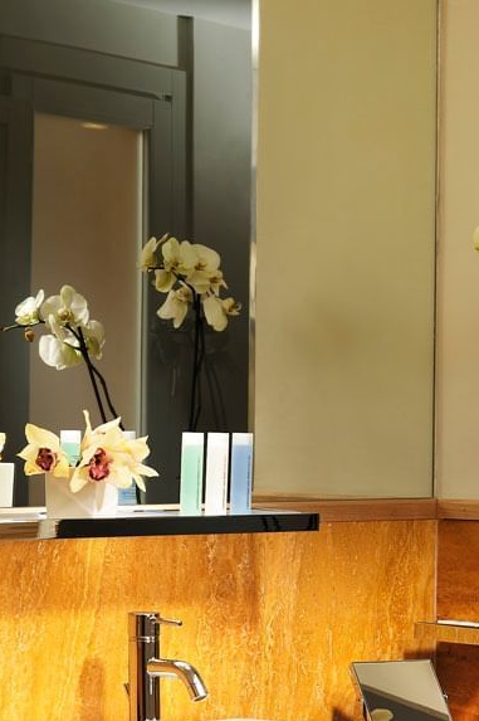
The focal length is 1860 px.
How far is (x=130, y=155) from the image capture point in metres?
2.52

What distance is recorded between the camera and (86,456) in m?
2.33

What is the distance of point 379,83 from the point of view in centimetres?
289

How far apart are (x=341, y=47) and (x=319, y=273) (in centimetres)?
35

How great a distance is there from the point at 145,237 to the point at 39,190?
189 millimetres

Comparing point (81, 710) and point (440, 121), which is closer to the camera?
point (81, 710)

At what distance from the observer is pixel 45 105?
2.43 m

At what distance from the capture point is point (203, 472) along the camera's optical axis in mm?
2562

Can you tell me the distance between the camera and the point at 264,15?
273 cm

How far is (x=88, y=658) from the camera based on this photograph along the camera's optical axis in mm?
2481

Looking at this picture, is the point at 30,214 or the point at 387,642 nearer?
the point at 30,214

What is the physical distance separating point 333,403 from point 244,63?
0.52 metres

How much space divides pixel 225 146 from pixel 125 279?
278mm

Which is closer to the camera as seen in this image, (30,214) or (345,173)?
(30,214)

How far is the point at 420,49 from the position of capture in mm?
2948

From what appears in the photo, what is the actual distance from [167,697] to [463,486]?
2.04 feet

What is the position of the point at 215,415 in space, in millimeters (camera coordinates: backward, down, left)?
(-2623, 78, 33)

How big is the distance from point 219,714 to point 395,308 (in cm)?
70

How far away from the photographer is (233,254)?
2662 millimetres

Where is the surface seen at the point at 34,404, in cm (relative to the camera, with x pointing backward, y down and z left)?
(-241, 6, 26)

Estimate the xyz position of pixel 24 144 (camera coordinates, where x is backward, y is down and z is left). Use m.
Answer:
(-2.40, -0.27, 0.27)
